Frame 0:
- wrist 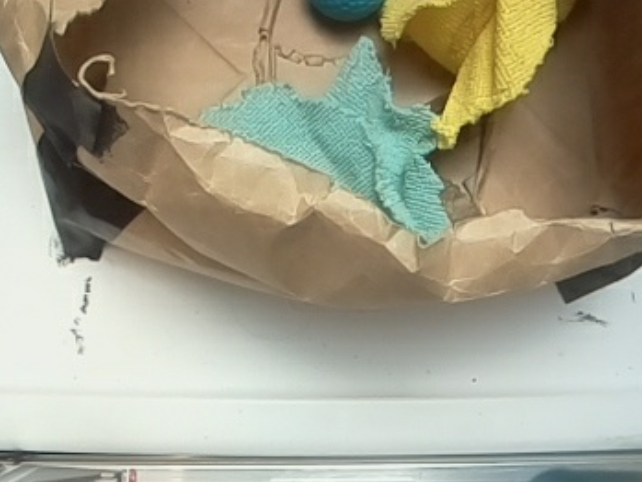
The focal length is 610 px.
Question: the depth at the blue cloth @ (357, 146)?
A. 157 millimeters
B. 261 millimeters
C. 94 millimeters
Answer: B

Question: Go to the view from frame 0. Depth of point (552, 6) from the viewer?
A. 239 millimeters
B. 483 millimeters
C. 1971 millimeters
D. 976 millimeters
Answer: A

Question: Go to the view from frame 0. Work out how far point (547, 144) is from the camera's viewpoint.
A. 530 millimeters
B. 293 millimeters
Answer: B

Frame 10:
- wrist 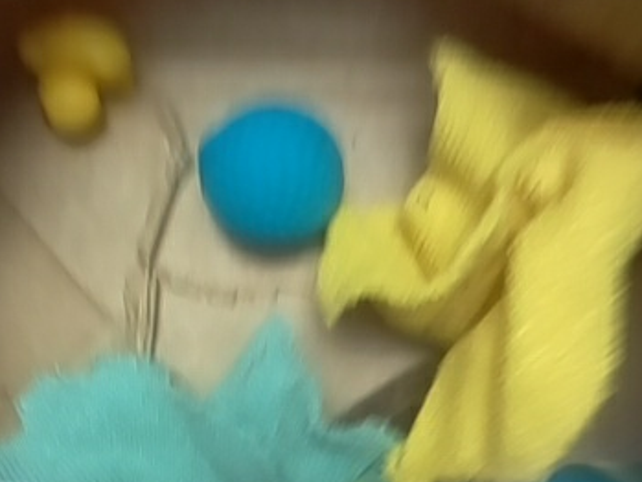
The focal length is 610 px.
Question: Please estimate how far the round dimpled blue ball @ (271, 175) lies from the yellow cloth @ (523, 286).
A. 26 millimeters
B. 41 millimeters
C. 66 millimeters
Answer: C

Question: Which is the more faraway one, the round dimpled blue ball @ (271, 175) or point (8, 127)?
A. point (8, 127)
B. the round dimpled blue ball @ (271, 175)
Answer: A

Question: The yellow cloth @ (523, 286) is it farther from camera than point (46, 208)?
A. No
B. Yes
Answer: A

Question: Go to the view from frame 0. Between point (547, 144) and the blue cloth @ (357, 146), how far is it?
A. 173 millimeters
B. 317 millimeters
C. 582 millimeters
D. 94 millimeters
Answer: D

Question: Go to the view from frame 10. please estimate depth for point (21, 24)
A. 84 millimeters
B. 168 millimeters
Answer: B

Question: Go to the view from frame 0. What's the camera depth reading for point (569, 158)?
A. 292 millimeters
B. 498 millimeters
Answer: A

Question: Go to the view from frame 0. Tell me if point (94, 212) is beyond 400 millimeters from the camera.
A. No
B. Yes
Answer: A

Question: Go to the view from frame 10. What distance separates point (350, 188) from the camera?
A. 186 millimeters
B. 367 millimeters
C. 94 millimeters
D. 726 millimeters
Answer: A

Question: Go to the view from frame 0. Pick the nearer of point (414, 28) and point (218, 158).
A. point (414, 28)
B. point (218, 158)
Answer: B

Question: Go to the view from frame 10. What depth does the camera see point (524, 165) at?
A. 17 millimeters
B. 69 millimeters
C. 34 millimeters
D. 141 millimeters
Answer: D

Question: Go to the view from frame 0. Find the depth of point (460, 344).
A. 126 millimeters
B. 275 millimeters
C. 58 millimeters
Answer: B

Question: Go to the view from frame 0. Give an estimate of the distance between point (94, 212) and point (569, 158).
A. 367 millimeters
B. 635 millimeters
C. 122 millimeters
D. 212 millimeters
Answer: D

